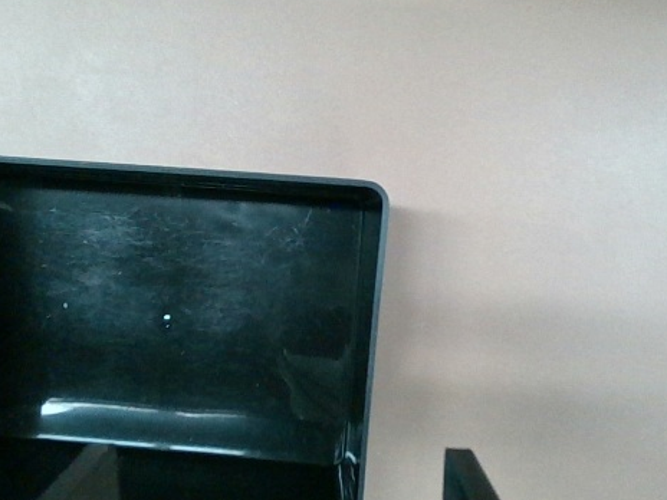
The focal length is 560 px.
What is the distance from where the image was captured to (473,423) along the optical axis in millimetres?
447

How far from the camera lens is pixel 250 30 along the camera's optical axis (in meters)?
0.42

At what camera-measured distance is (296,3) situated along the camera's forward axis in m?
0.42

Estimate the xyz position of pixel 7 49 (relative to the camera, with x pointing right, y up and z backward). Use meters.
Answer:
(-0.252, 0.155, -0.425)

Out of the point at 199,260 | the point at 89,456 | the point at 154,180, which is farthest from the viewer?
the point at 199,260

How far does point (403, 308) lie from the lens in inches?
17.34

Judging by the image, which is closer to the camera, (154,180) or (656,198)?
(154,180)

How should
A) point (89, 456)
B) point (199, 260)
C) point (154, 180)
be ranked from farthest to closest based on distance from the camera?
1. point (199, 260)
2. point (154, 180)
3. point (89, 456)

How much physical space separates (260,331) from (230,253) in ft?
0.21

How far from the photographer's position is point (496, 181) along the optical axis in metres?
0.43

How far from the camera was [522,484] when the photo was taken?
45.1 centimetres

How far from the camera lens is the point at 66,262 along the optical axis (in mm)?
421

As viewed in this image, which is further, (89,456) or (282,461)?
(282,461)

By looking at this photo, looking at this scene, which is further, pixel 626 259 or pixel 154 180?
pixel 626 259

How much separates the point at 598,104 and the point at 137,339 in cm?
39.7

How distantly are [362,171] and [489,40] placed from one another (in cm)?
13.6

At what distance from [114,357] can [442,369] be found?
0.849 feet

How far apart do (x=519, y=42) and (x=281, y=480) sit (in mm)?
371

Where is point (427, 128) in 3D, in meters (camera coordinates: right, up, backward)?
(0.072, 0.093, -0.427)

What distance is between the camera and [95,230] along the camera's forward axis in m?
0.42

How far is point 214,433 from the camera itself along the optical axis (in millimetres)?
433

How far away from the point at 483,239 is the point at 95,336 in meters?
0.31

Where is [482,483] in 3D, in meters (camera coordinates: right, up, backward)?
(0.034, -0.054, -0.128)
